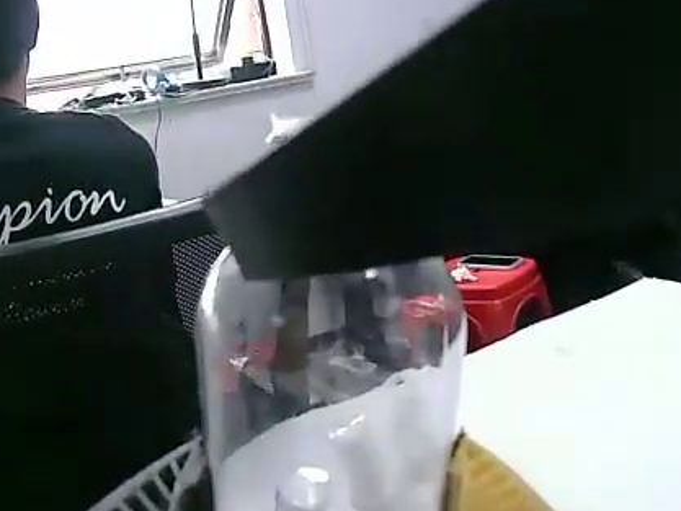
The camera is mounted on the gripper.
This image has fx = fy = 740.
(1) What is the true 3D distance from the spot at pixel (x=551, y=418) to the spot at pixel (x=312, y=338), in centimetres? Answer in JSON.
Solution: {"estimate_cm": 39.3}
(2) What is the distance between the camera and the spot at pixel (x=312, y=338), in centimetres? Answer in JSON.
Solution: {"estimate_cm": 10.6}
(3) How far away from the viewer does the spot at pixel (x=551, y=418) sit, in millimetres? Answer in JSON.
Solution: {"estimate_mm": 464}
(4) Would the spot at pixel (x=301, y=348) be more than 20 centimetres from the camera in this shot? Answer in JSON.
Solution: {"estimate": false}
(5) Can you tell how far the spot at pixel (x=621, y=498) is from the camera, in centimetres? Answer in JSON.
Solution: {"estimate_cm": 39.6}
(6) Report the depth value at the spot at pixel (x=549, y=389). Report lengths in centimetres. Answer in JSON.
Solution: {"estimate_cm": 49.3}
